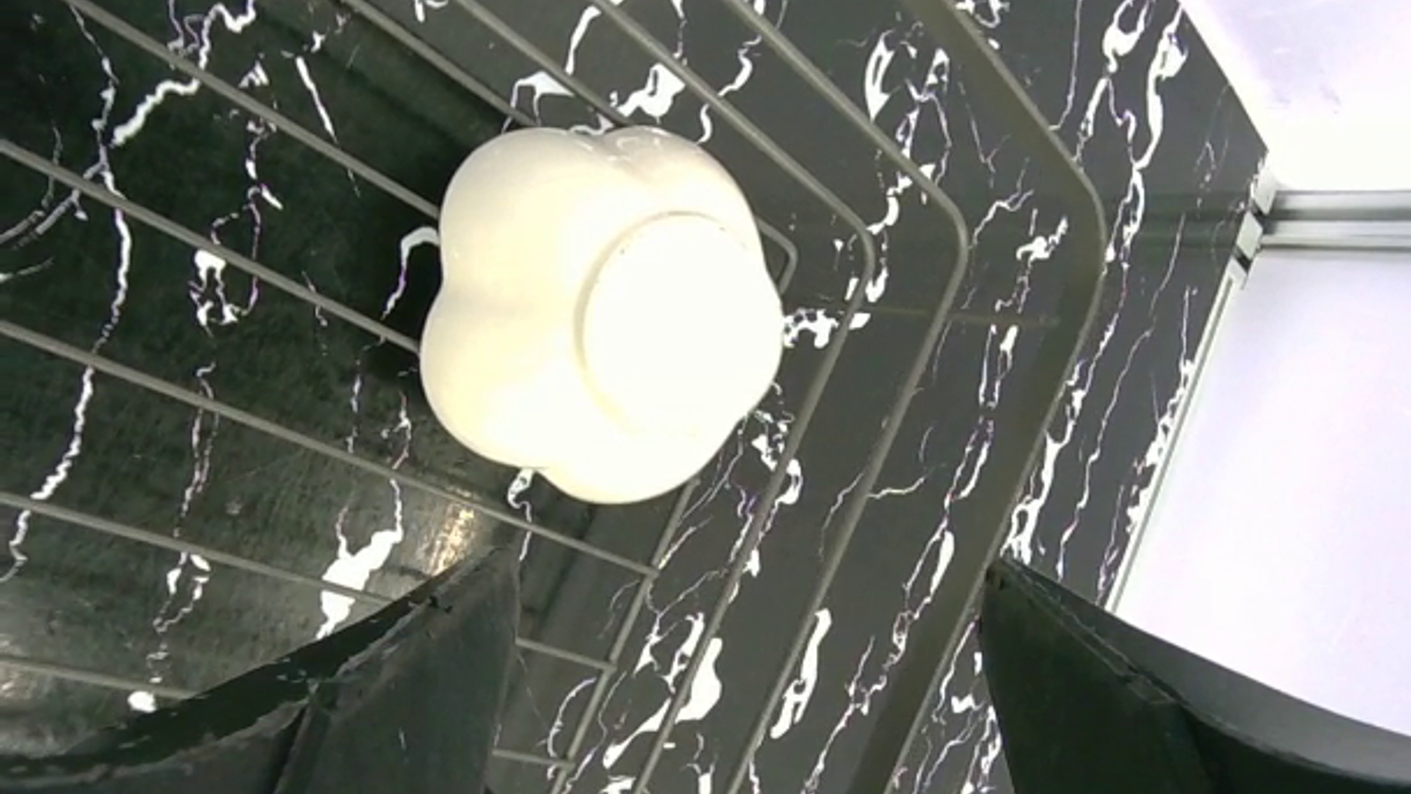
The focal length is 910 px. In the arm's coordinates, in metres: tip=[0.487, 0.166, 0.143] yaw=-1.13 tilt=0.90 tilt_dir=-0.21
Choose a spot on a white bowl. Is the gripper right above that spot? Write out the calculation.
White bowl: at (606, 326)
Going straight down, the gripper lands at: (461, 460)
Gap right in the image ≈ 0.010 m
Gap up in the image ≈ 0.038 m
Image right, in the arm's axes = (cos(yaw), sin(yaw)) = (cos(-1.13), sin(-1.13)) = (0.427, -0.904)
Image up, in the arm's axes = (-sin(yaw), cos(yaw)) = (0.904, 0.427)
Move = gap right * image right + gap up * image up = 0.010 * (0.427, -0.904) + 0.038 * (0.904, 0.427) = (0.039, 0.007) m
New position = tip + move = (0.487, 0.166) + (0.039, 0.007) = (0.526, 0.173) m
Length of the move = sqrt(0.039^2 + 0.007^2) = 0.040 m
Lined up (within 0.02 m)? 0.040 >= 0.02, so no
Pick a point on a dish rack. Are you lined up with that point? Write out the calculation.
Dish rack: at (971, 52)
Going straight down, the gripper lands at: (461, 460)
Gap right in the image ≈ 0.065 m
Gap up in the image ≈ 0.092 m
Image right, in the arm's axes = (cos(yaw), sin(yaw)) = (cos(-1.13), sin(-1.13)) = (0.427, -0.904)
Image up, in the arm's axes = (-sin(yaw), cos(yaw)) = (0.904, 0.427)
Move = gap right * image right + gap up * image up = 0.065 * (0.427, -0.904) + 0.092 * (0.904, 0.427) = (0.111, -0.019) m
New position = tip + move = (0.487, 0.166) + (0.111, -0.019) = (0.598, 0.147) m
Length of the move = sqrt(0.111^2 + (-0.019)^2) = 0.113 m
Lined up (within 0.02 m)? 0.113 >= 0.02, so no
